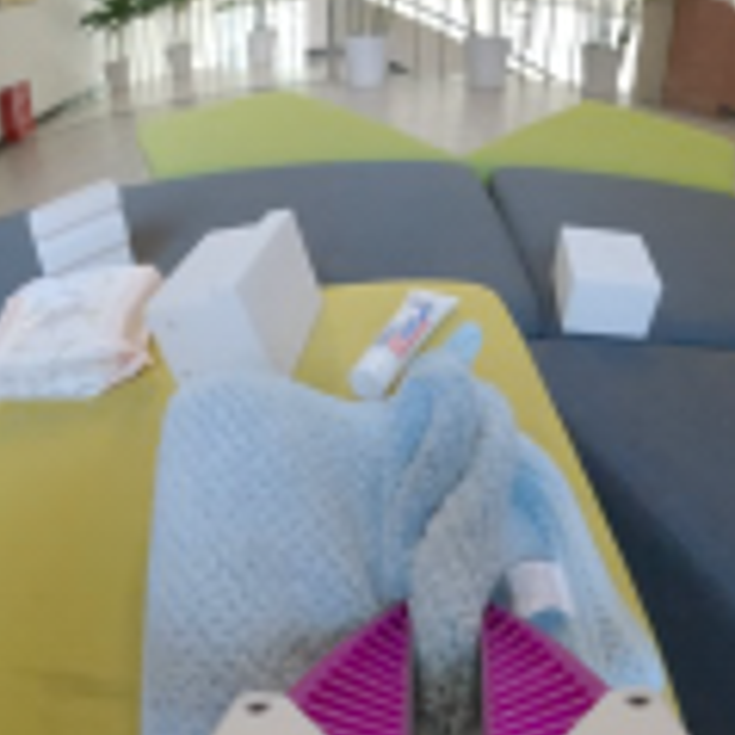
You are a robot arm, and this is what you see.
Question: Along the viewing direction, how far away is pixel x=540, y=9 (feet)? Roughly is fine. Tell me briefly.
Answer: About 12 feet.

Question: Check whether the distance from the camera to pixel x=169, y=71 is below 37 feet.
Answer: Yes.

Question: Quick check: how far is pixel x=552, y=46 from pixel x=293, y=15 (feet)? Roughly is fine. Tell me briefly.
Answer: ~9 feet

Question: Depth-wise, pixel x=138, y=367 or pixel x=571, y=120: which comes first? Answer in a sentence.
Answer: The closer one is pixel x=138, y=367.

